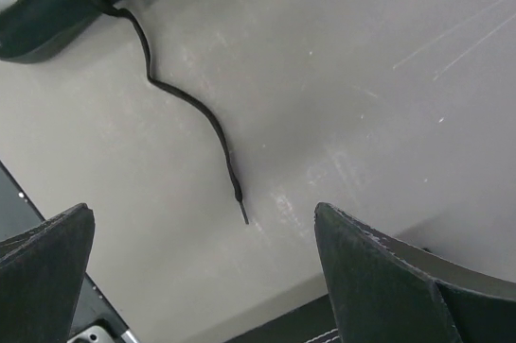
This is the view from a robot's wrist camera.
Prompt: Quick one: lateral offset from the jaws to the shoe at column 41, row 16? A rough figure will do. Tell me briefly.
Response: 104mm to the left or so.

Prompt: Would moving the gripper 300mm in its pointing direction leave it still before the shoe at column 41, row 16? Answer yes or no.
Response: no

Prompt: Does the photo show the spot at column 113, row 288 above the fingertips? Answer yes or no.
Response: No.

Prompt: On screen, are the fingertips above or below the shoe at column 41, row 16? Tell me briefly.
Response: The fingertips appear below the shoe at column 41, row 16 in the picture.

